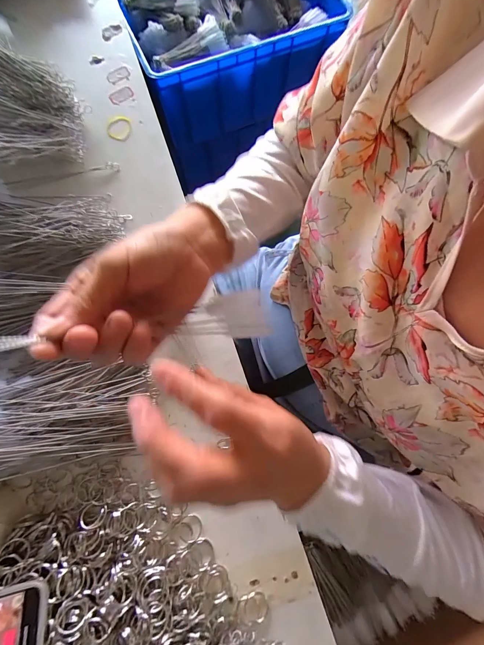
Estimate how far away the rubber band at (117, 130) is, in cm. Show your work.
Edges: (119, 115), (119, 141)
Physical size ~ 3.8 cm
Size in the image = 141 - 115 = 26 px
Focal length ~ 290 px
Depth = focal length * physical size / size in the image = 290 * 3.8 / 26 = 42.4 cm
